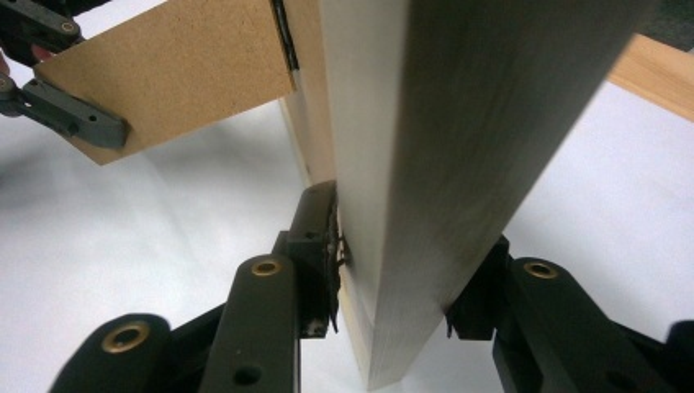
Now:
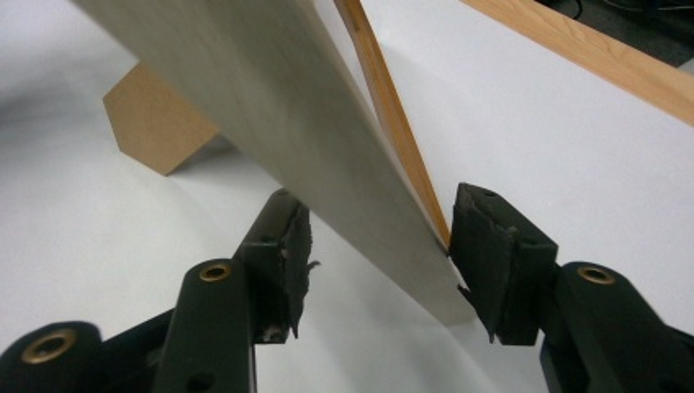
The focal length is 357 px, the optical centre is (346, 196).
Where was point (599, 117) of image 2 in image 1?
[587, 118]
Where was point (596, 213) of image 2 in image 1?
[577, 228]
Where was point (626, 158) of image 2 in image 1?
[613, 163]
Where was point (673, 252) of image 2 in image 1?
[660, 268]
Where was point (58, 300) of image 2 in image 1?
[52, 340]
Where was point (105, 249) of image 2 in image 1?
[95, 288]
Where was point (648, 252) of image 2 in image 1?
[632, 269]
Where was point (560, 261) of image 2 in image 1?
hidden
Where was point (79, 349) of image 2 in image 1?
on the gripper
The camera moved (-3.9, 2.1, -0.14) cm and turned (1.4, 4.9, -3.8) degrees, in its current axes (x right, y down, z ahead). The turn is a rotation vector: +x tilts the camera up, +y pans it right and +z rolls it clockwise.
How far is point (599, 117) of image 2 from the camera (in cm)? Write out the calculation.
Same point in image 1: (587, 118)
Lens distortion: small
With the camera's turn undone = (587, 118) rotated by (-1.4, -4.9, 3.8) degrees = (548, 145)
Parallax in x = 548 - 599 = -51 px
Pixels from centre = 548 - 346 = 202 px
Depth = (focal length * move right - pixels from centre * move ahead) / parallax = (357 * (-3.9) - 202 * (-0.14)) / (-51) = (-1392.3 - (-28.28)) / (-51) = -1364.02 / (-51) = 26.7 cm
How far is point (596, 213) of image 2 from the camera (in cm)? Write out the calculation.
Same point in image 1: (577, 228)
Lens distortion: small
With the camera's turn undone = (577, 228) rotated by (-1.4, -4.9, 3.8) degrees = (534, 249)
Parallax in x = 534 - 596 = -62 px
Pixels from centre = 534 - 346 = 188 px
Depth = (focal length * move right - pixels from centre * move ahead) / parallax = (357 * (-3.9) - 188 * (-0.14)) / (-62) = (-1392.3 - (-26.32)) / (-62) = -1365.98 / (-62) = 22.0 cm
